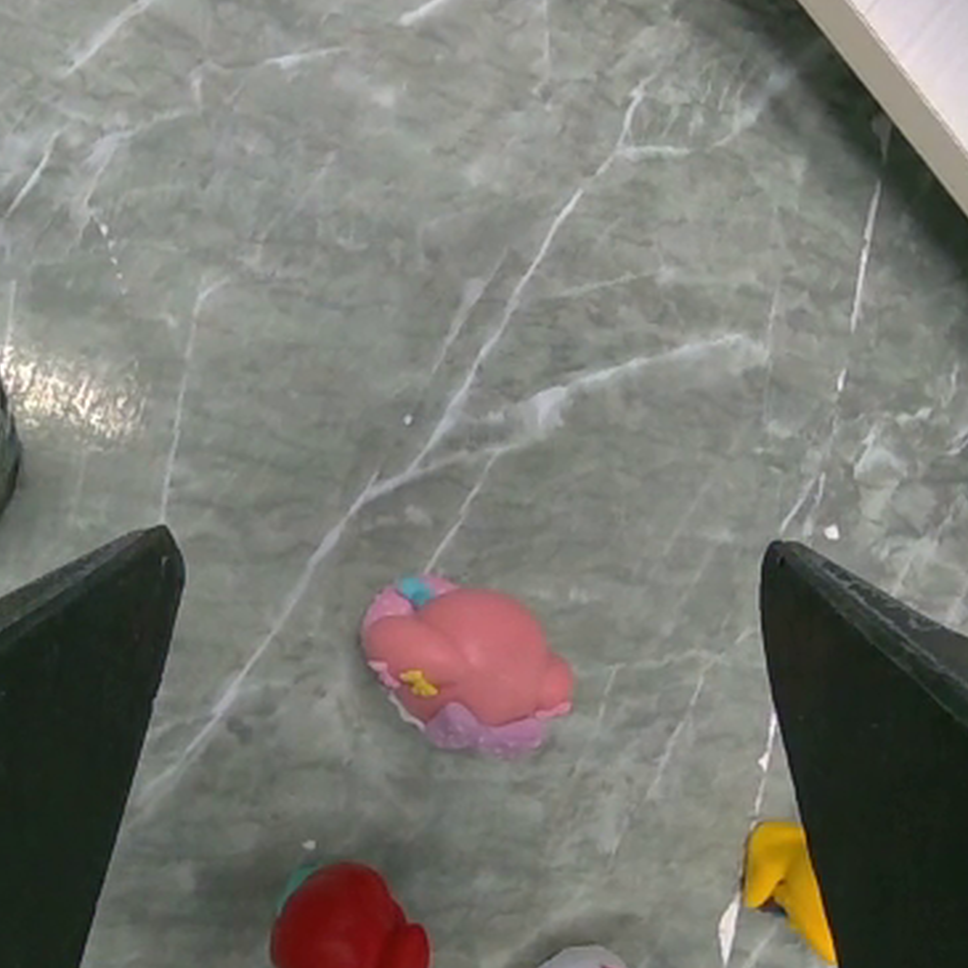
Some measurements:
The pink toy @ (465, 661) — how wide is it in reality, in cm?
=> 4.1 cm
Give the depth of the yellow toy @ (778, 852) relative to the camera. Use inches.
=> 13.4 in
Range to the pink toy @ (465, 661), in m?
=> 0.260 m
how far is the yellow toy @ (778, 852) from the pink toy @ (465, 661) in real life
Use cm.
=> 15.3 cm
